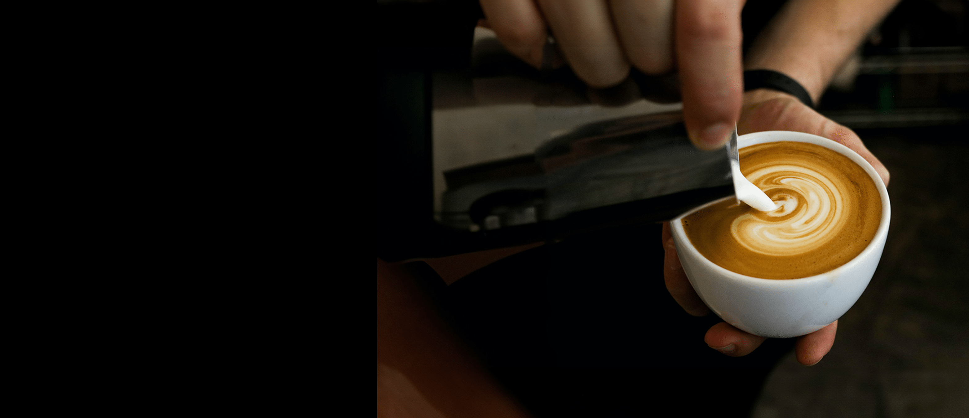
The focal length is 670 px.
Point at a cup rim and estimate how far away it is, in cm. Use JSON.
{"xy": [813, 140], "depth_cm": 34.7}
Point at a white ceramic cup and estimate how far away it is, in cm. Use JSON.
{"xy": [784, 293], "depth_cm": 28.6}
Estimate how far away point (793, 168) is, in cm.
34.4
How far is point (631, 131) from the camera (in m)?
0.240
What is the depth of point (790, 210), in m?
0.328
